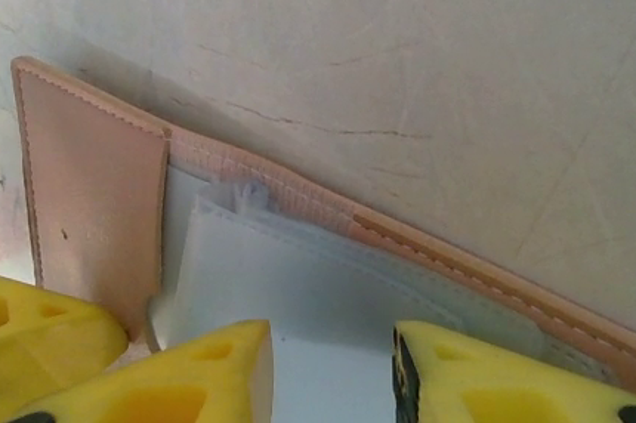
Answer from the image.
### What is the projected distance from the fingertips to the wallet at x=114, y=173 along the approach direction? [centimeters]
5.2

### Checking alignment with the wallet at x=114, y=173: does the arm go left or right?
left

